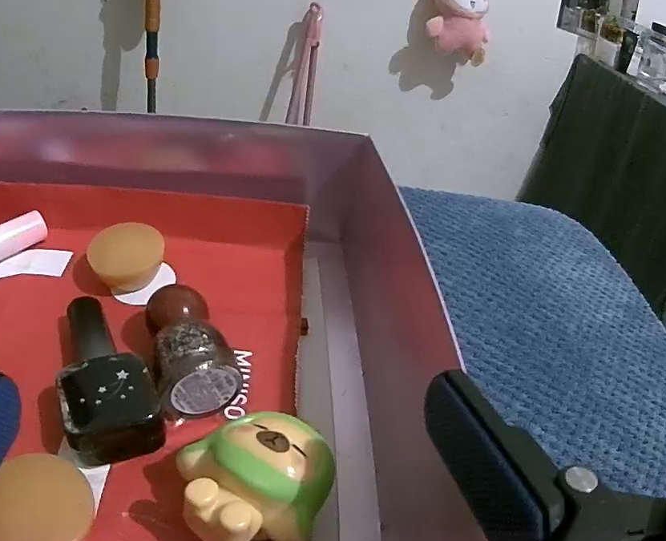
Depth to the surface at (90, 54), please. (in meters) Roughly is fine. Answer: 1.09 m
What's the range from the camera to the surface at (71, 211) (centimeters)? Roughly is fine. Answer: 24 cm
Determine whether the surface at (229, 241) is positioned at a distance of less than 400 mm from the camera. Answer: yes
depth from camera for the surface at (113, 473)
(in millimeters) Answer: 147 mm
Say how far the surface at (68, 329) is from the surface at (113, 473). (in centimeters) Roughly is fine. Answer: 8 cm
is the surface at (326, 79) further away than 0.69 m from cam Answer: yes
